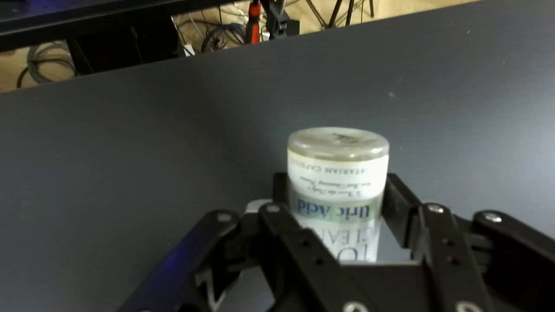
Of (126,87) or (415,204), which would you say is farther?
(126,87)

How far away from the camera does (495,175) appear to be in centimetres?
37.1

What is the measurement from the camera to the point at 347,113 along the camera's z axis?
0.372 metres

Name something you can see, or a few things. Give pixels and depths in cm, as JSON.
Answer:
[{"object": "label", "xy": [338, 177], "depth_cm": 13.9}]

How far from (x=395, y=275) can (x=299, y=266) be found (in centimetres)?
2.9

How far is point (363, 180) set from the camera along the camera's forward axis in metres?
0.141

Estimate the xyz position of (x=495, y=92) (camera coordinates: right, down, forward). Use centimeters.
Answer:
(29.2, -8.9, 43.0)

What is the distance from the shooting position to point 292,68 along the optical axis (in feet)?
1.266

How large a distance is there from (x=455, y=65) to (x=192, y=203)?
391mm

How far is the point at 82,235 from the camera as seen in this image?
0.268 meters

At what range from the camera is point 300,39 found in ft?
1.337

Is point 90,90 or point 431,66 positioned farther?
point 431,66

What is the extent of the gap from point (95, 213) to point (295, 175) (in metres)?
0.215

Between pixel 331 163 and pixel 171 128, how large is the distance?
0.231m

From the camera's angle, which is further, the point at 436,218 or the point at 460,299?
the point at 436,218

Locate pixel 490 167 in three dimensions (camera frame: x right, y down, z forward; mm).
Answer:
(249, 12, 375)

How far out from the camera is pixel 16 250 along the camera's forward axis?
256 mm

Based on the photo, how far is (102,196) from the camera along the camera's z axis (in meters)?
0.285
